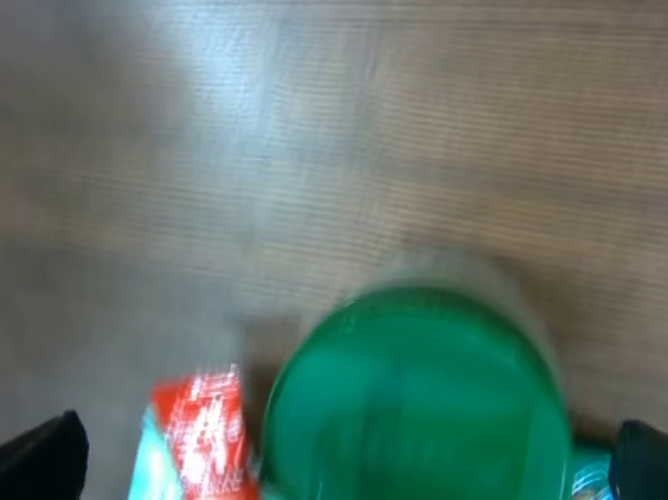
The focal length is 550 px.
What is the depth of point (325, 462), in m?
0.12
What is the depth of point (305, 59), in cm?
19.5
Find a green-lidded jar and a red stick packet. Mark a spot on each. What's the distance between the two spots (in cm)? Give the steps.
Green-lidded jar: at (418, 430), depth ≈ 11.5 cm
Red stick packet: at (197, 403), depth ≈ 19.1 cm
Gap across the image ≈ 7.0 cm
Depth gap = 19.1 - 11.5 = 7.6 cm
Total distance = √(gap across the image² + depth gap²) = √(7.0² + 7.6²) = 10.3 cm
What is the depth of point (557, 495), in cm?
10.9
